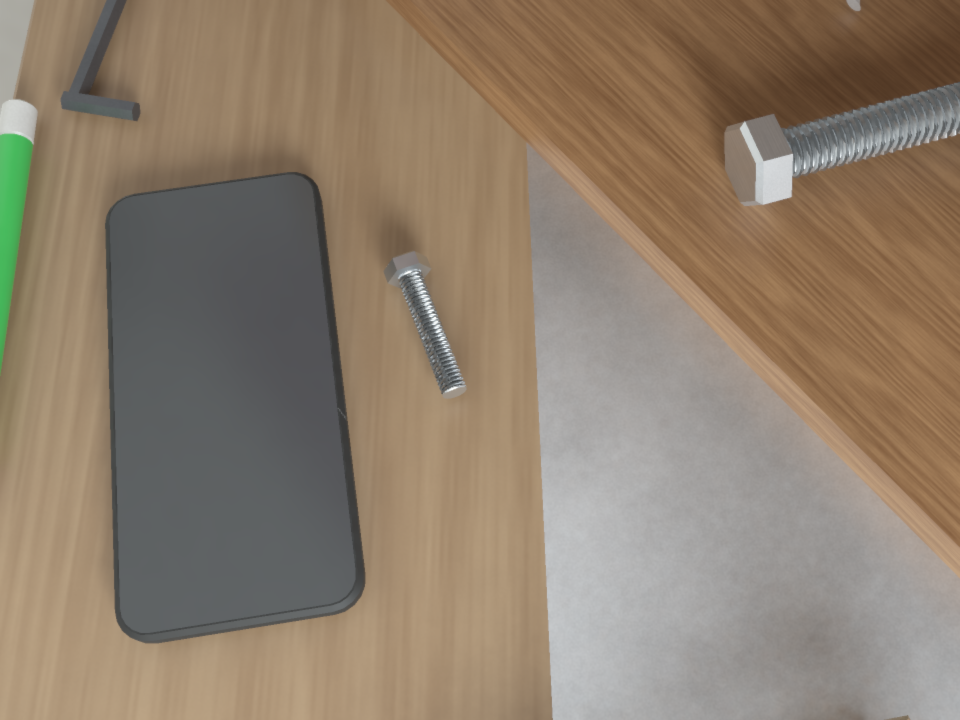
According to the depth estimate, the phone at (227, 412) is 311mm from the camera.
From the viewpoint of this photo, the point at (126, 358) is 318mm away.
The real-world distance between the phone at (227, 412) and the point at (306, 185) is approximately 79mm.
